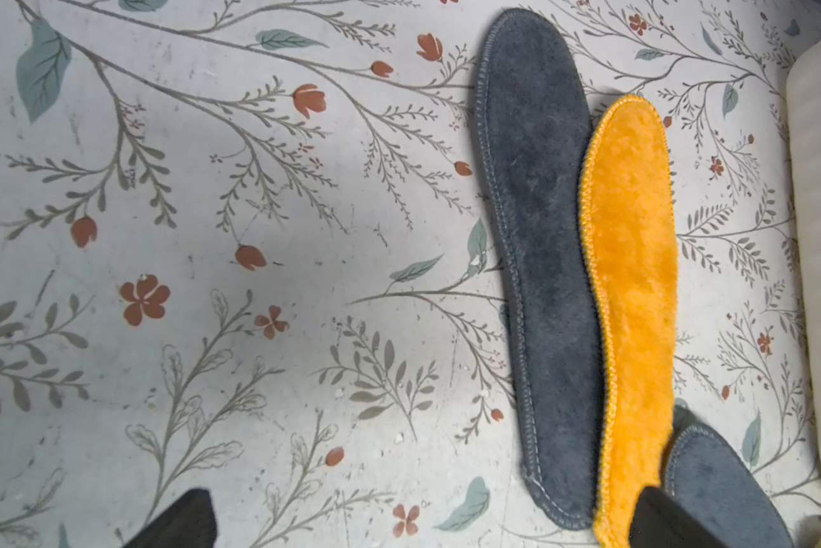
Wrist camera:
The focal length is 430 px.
<question>The orange-yellow insole @ (x=630, y=246) sideways from the fingers: how far? (Unit: meters) Roughly is fine.</question>
<answer>Right: 0.11 metres.</answer>
<question>Robot self-check: advance 0.28 metres in gripper direction; still short of the orange-yellow insole @ (x=630, y=246)? Write 1 for yes and 0 for no.</question>
<answer>0</answer>
